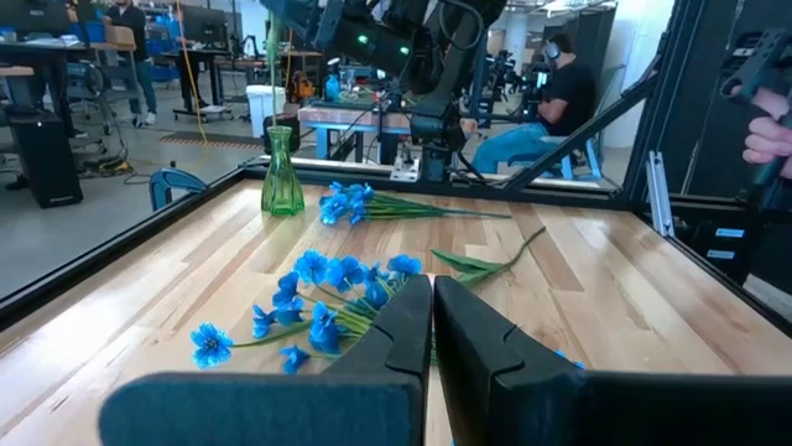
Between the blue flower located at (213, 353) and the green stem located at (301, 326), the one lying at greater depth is the green stem.
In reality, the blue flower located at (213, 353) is 0.024m wide.
